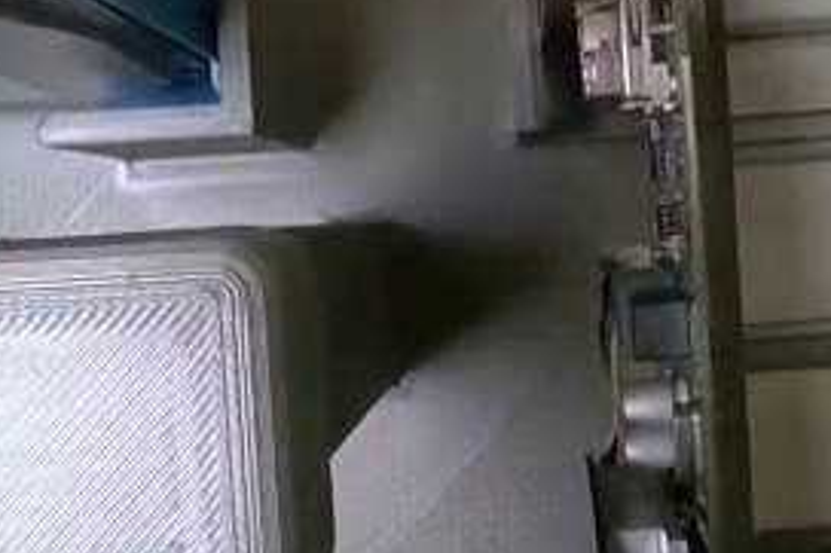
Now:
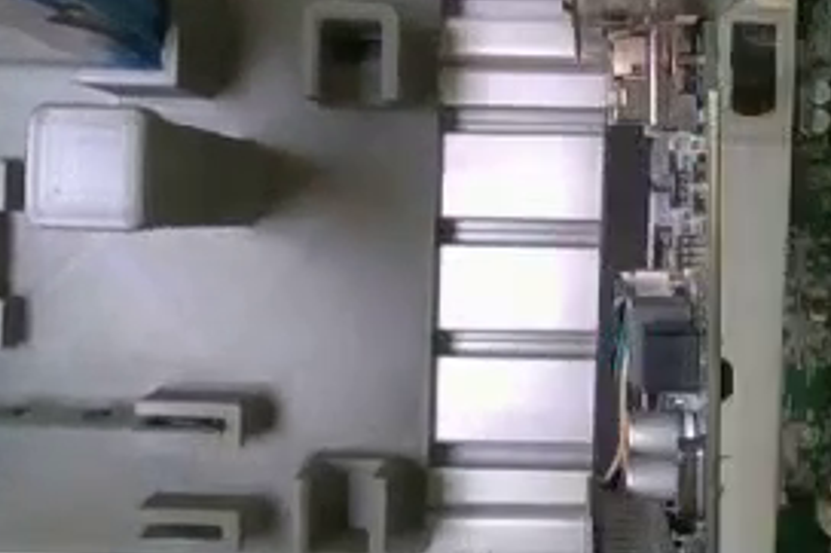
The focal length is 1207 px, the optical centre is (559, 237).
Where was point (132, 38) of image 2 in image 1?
[155, 42]
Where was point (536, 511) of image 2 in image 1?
out of view
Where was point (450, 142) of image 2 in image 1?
[748, 182]
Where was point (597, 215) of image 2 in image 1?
out of view
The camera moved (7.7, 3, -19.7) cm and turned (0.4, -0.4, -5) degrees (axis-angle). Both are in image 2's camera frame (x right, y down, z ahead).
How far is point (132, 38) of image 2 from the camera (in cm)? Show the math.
Match in image 1: (155, 42)
Lens distortion: small
Corrected for the turn = (155, 42) rotated by (-0.4, 0.4, 5) degrees = (183, 17)
Parallax in x = 183 - 132 = 51 px
Pixels from centre = 183 - 559 = -376 px
Depth = (focal length * move right - pixels from centre * move ahead) / parallax = (1207 * 7.7 - (-376) * (-19.7)) / 51 = (9293.9 - 7407.2) / 51 = 1886.7 / 51 = 37.0 cm
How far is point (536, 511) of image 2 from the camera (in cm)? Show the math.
Match in image 1: out of view, so can't triangulate
Depth ≈ 42.4 cm
